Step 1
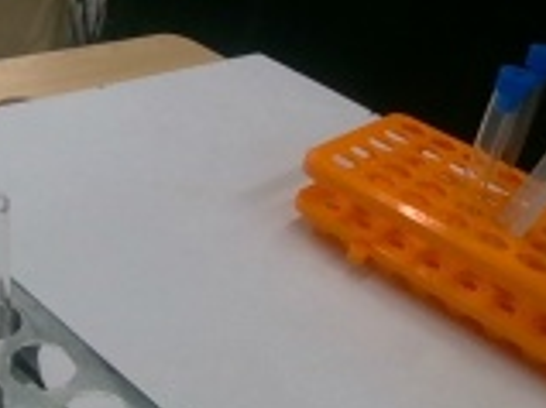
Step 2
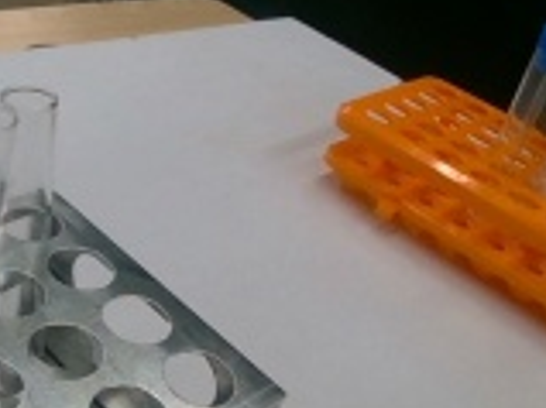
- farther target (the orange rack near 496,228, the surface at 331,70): surface at 331,70
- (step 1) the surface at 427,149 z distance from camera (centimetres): 48
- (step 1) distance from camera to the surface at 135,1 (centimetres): 149
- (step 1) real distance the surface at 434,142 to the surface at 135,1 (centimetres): 113
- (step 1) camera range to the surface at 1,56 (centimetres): 199
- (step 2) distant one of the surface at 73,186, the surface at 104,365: surface at 73,186
